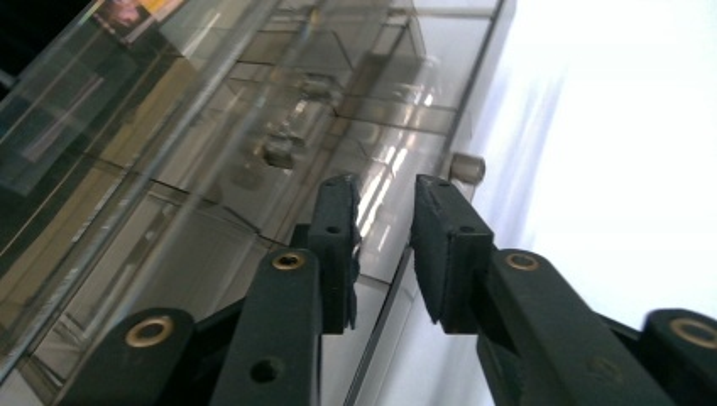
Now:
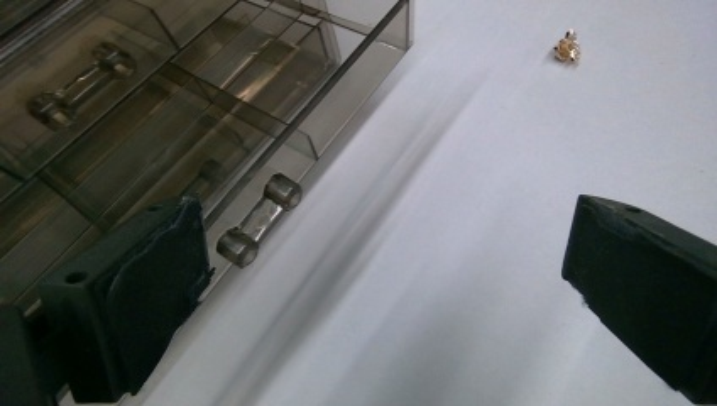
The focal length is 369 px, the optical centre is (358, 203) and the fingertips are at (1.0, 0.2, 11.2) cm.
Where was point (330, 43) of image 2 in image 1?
[418, 40]
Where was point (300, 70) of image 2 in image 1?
[397, 79]
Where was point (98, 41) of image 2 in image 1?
[303, 75]
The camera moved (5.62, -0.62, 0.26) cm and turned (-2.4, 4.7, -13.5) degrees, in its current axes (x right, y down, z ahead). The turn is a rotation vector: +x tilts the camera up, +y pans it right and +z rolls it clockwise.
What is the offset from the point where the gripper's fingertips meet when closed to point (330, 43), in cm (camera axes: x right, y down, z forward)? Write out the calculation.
In image 1: (418, 40)
Lens distortion: small
Corrected for the turn = (418, 40) rotated by (2.4, -4.7, 13.5) degrees = (427, 39)
Disparity in x = 427 - 330 = 97 px
Pixels from centre = 427 - 358 = 69 px
Depth = (focal length * move right - pixels from centre * move ahead) / disparity = (369 * 5.62 - 69 * 0.26) / 97 = (2073.78 - 17.94) / 97 = 2055.84 / 97 = 21.2 cm
Right of the camera = (x - centre x) * depth / focal length = (330 - 358) * 21.2 / 369 = -1.6 cm
Down from the camera = (y - centre y) * depth / focal length = (43 - 203) * 21.2 / 369 = -9.2 cm
From the fingertips = (right, down, depth) - fingertips = (-1.6, -9.2, 21.2) - (1.0, 0.2, 11.2) = (-2.6, -9.4, 10.0) cm
Would closing now pinch that exact spot? no
